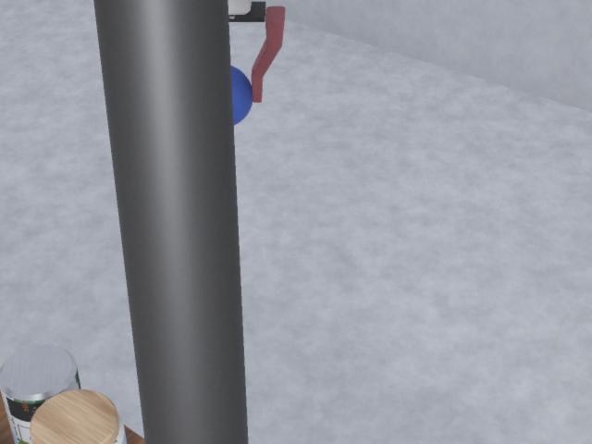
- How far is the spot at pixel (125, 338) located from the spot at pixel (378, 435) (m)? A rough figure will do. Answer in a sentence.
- The distance from the spot at pixel (125, 338) to the spot at pixel (378, 435) is 0.7 m.
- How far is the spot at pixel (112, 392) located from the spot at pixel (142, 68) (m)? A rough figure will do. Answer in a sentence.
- The distance from the spot at pixel (112, 392) to the spot at pixel (142, 68) is 2.0 m.
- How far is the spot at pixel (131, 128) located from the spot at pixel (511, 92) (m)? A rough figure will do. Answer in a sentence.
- The distance from the spot at pixel (131, 128) to the spot at pixel (511, 92) is 3.0 m.
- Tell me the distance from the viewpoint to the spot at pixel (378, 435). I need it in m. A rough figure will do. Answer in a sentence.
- The spot at pixel (378, 435) has a depth from the camera of 2.2 m.
